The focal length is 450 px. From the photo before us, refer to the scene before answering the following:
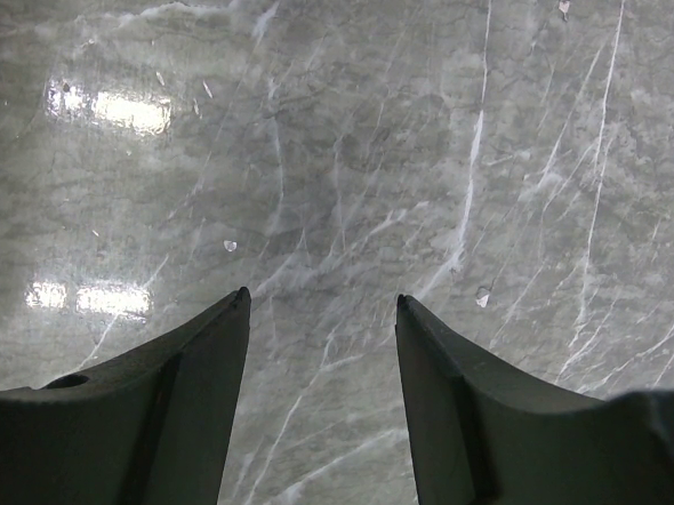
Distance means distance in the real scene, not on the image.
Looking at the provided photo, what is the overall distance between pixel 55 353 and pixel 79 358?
12mm

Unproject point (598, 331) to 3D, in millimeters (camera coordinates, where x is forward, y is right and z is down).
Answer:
(353, 209, 63)

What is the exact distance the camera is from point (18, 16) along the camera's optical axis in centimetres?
19.9

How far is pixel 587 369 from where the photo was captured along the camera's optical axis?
0.361 meters

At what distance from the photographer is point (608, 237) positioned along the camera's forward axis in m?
0.331

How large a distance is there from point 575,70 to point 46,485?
33.6cm

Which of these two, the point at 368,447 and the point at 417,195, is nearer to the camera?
the point at 417,195

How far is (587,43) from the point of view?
28.5 cm

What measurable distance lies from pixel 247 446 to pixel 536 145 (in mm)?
272

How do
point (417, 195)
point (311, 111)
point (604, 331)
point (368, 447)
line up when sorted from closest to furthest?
point (311, 111) < point (417, 195) < point (368, 447) < point (604, 331)

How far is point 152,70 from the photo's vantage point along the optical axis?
0.720 ft

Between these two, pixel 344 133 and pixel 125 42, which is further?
pixel 344 133

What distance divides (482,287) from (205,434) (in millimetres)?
244

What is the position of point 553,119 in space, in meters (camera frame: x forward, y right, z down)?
(0.292, 0.143, -0.088)

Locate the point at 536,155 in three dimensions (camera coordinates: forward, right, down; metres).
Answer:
(0.295, 0.133, -0.064)

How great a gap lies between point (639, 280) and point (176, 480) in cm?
38.1

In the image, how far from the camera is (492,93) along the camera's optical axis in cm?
27.5

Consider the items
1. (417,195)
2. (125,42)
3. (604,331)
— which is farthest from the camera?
(604,331)

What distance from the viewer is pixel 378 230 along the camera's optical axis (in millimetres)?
276

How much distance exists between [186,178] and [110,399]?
190mm

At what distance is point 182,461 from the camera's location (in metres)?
0.090

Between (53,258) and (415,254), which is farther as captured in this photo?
(415,254)

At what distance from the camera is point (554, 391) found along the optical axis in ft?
0.250
